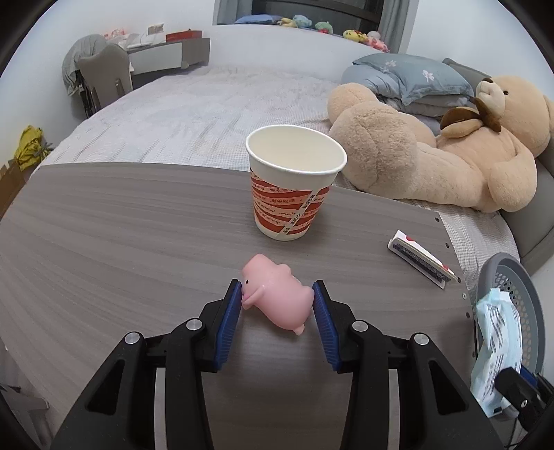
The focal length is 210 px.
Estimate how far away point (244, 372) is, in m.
0.115
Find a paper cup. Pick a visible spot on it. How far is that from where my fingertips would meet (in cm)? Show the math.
Where the fingertips would meet: at (277, 287), depth ≈ 13.1 cm
Paper cup: at (295, 163), depth ≈ 17.0 cm
Ahead = object depth - fingertip depth = 17.0 - 13.1 = 3.9 cm
Right of the fingertips ≈ 1.5 cm
Down from the fingertips ≈ -9.2 cm
Total distance = √(ahead² + right² + down²) = √(3.9² + 1.5² + (-9.2)²) = 10.1 cm
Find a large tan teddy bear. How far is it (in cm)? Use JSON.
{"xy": [412, 169], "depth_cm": 31.2}
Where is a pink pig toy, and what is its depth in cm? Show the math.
Pixel: (270, 286)
Edge pixels: (242, 275), (310, 309)
Span in pixels = √((310 - 242)² + (309 - 275)²) = 76 px
True span ≈ 4.1 cm
Depth = focal length × true span / span in pixels = 210 × 4.1 / 76 = 11.3 cm
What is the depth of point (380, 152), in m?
0.292
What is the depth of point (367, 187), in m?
0.364
